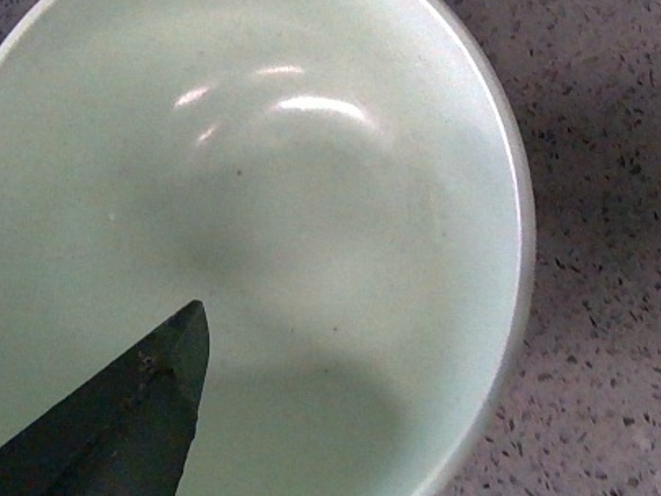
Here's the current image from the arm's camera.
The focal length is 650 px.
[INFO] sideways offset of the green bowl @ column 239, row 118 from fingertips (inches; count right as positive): -2.1
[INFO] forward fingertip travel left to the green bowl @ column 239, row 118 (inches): 3.4
